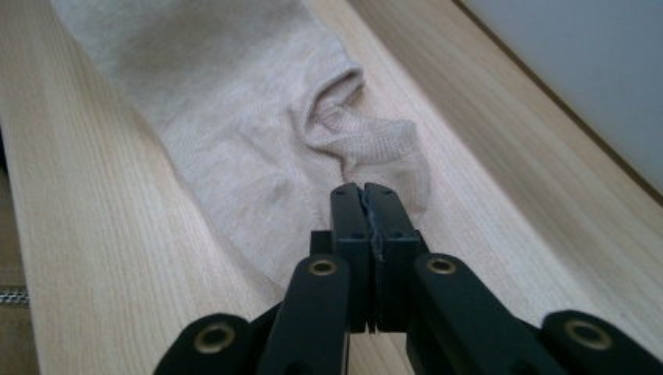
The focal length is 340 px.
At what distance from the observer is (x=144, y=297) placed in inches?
4.82

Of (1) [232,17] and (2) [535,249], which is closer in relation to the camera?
(2) [535,249]

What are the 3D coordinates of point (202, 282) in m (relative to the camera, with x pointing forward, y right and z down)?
(0.124, -0.047, 0.034)

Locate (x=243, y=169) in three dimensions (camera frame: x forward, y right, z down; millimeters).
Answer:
(128, -33, -7)

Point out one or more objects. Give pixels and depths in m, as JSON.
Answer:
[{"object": "sock", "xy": [227, 117], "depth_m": 0.142}]

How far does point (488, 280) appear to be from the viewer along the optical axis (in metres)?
0.118

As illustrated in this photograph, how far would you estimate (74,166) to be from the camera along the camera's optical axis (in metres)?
0.146

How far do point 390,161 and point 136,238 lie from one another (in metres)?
0.102

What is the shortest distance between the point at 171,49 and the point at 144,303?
10.8 cm

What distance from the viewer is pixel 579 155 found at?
13.4cm

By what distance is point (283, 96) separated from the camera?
140 millimetres

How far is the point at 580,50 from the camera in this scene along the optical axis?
0.120m

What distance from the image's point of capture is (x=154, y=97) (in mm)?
152

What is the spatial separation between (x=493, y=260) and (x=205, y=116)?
127 mm

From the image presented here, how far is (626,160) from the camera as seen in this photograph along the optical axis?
12.6 centimetres

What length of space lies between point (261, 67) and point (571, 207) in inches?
5.43

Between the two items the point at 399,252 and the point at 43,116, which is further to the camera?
the point at 43,116

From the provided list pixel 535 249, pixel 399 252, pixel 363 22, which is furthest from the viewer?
pixel 363 22
